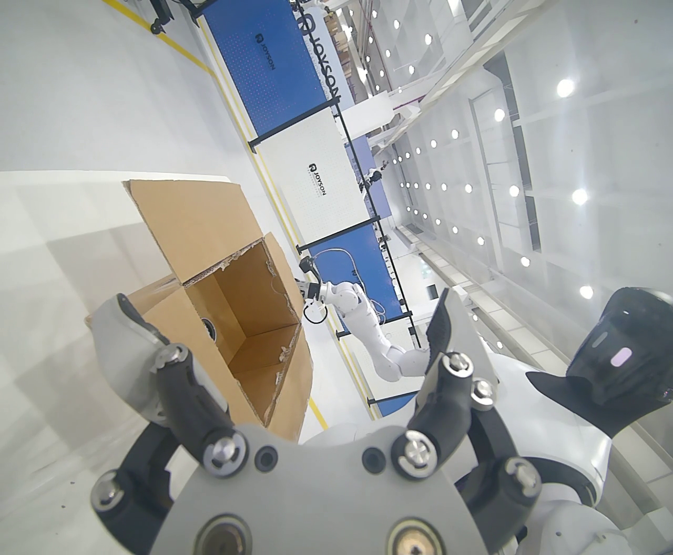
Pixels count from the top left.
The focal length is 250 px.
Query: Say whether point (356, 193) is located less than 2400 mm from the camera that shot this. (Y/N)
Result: N.
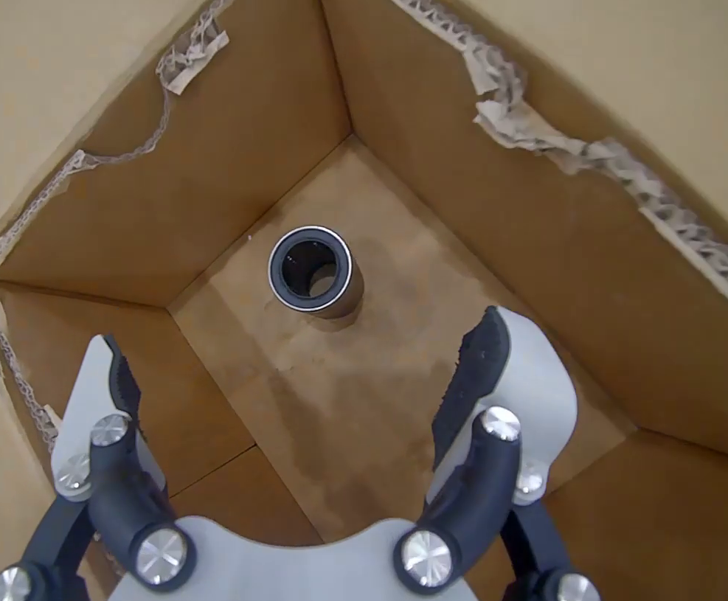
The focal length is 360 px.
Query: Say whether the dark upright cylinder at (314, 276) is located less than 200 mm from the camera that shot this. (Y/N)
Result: N.
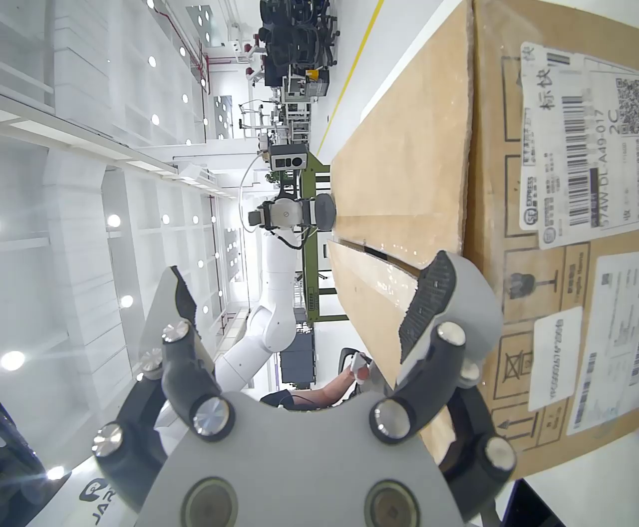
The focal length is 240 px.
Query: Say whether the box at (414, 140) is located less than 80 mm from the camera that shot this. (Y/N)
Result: N.
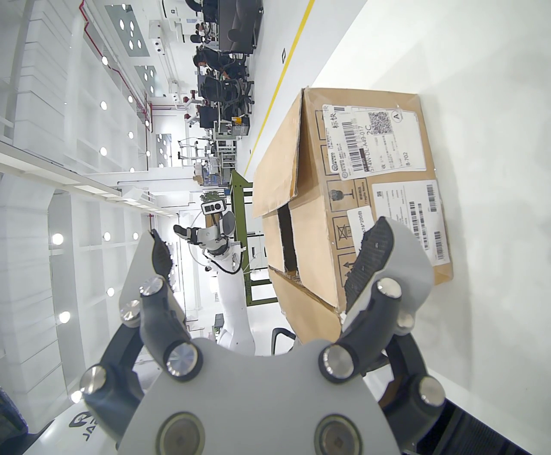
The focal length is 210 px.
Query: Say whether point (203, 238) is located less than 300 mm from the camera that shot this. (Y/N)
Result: N.
